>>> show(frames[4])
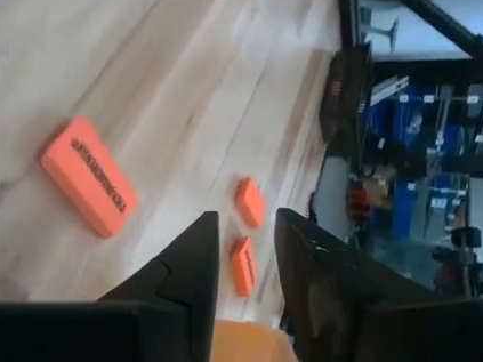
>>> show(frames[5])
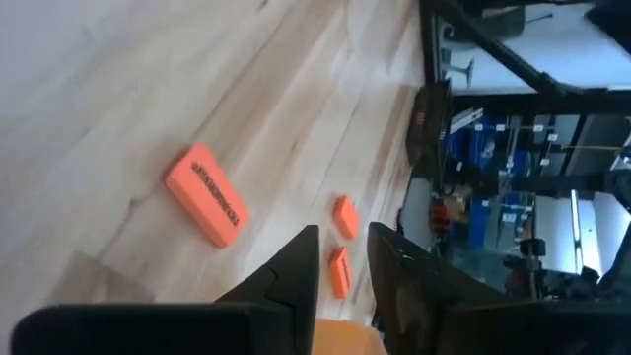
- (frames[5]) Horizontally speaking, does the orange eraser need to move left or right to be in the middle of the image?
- right
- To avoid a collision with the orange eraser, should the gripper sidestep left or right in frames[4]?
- right
